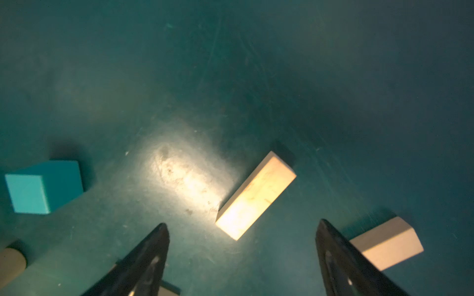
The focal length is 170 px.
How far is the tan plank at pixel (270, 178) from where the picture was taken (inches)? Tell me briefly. The tan plank at pixel (270, 178) sits about 5.2 inches away.
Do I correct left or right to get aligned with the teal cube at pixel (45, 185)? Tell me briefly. The teal cube at pixel (45, 185)? left.
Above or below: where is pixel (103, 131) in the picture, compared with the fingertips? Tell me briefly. In the picture, pixel (103, 131) is above the fingertips.
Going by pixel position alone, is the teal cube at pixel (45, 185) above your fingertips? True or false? True.
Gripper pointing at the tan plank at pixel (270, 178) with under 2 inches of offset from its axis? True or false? true
